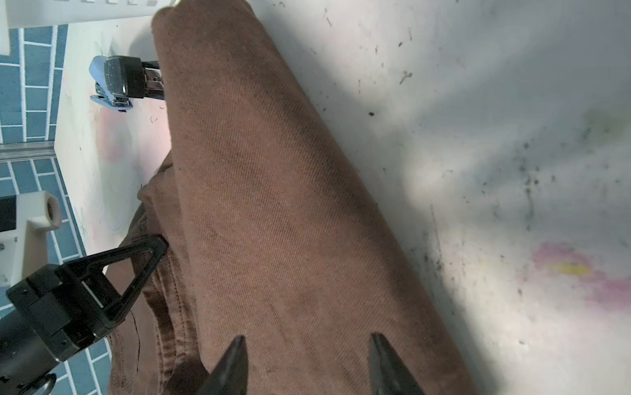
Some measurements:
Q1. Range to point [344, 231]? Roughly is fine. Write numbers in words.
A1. Twelve centimetres

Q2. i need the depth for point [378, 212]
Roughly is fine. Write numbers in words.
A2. Thirteen centimetres

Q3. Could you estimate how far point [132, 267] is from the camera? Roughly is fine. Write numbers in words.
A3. Twenty-six centimetres

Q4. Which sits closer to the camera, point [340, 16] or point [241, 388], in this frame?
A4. Point [241, 388]

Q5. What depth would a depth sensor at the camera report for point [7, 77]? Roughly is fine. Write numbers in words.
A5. Fifty-one centimetres

